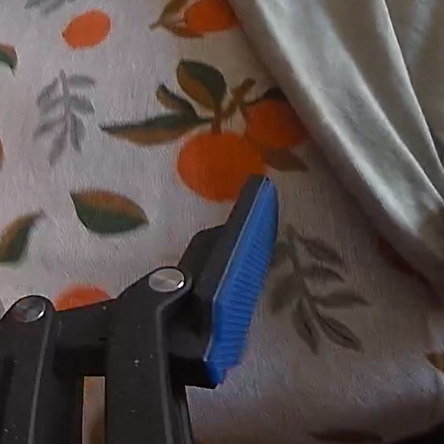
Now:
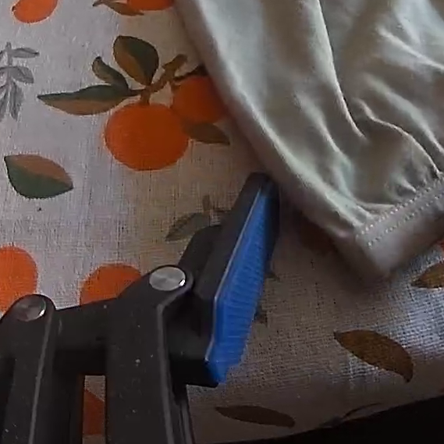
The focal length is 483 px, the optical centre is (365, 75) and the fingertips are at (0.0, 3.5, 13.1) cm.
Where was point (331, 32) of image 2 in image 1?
[404, 52]
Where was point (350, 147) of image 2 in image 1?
[436, 176]
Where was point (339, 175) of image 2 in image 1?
[427, 203]
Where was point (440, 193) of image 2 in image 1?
out of view
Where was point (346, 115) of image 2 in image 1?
[430, 142]
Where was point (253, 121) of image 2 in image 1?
[339, 148]
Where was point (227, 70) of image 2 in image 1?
[308, 95]
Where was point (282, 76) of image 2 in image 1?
[362, 100]
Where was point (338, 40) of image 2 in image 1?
[412, 61]
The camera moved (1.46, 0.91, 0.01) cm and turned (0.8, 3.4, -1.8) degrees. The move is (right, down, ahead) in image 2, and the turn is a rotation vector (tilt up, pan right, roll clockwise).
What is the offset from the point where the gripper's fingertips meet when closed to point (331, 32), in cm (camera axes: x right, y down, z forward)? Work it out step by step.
In image 1: (404, 52)
Lens distortion: small
Without the rotation = (404, 52) rotated by (-0.8, -3.4, 1.8) degrees = (376, 60)
Disparity in x = 376 − 331 = 45 px
Pixels from centre = 376 − 365 = 11 px
Depth = (focal length × move right − pixels from centre × move ahead) ÷ disparity = (483 × 1.46 − 11 × 0.01) ÷ 45 = (705.18 − 0.11) ÷ 45 = 705.07 ÷ 45 = 15.7 cm
Right of the camera = (x − centre x) × depth ÷ focal length = (331 − 365) × 15.7 ÷ 483 = -1.1 cm
Down from the camera = (y − centre y) × depth ÷ focal length = (32 − 75) × 15.7 ÷ 483 = -1.4 cm
From the fingertips = (right, down, depth) − fingertips = (-1.1, -1.4, 15.7) − (0.0, 3.5, 13.1) = (-1.1, -4.9, 2.6) cm
Between the fingers? no
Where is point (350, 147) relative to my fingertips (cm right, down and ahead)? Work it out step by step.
In image 1: (436, 176)
Lens distortion: small
Without the rotation = (436, 176) rotated by (-0.8, -3.4, 1.8) degrees = (404, 184)
Disparity in x = 404 − 350 = 54 px
Pixels from centre = 404 − 365 = 39 px
Depth = (focal length × move right − pixels from centre × move ahead) ÷ disparity = (483 × 1.46 − 39 × 0.01) ÷ 54 = (705.18 − 0.39) ÷ 54 = 704.79 ÷ 54 = 13.1 cm
Right of the camera = (x − centre x) × depth ÷ focal length = (350 − 365) × 13.1 ÷ 483 = -0.4 cm
Down from the camera = (y − centre y) × depth ÷ focal length = (147 − 75) × 13.1 ÷ 483 = 2.0 cm
From the fingertips = (right, down, depth) − fingertips = (-0.4, 2.0, 13.1) − (0.0, 3.5, 13.1) = (-0.4, -1.5, 0.0) cm
Between the fingers? maybe
